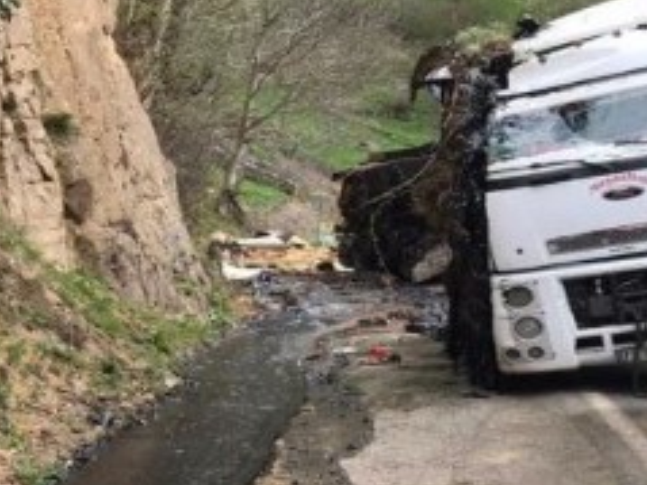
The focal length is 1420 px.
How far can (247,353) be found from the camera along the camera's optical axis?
16.6 meters

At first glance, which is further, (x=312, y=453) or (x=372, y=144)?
(x=372, y=144)

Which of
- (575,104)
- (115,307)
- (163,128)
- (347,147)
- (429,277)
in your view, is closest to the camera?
(575,104)

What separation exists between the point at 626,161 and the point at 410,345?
19.2 ft

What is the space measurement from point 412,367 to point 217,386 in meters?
1.98

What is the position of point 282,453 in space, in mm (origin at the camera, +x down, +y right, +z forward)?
(1455, -272, 9896)

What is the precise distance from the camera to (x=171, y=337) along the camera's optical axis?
15784 mm

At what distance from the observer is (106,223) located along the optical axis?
17355mm

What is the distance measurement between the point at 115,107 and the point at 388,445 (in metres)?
11.1

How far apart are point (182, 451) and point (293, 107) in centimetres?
2737

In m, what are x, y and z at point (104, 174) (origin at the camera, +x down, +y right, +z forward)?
(-0.85, -2.72, 18.04)

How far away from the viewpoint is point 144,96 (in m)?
26.2

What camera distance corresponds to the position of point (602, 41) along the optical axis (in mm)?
12663

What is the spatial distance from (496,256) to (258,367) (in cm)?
466

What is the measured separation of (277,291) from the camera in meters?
25.9

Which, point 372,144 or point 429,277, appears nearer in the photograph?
point 429,277

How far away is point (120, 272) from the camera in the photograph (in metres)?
17.1

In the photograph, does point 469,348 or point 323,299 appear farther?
point 323,299

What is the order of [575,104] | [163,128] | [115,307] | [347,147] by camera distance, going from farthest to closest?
[347,147]
[163,128]
[115,307]
[575,104]

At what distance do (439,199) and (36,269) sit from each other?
14.1 ft

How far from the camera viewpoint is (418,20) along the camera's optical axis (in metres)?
67.8

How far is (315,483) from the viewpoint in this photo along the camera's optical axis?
8.73 m

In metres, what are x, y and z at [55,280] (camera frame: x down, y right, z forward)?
(0.35, -2.52, 13.75)
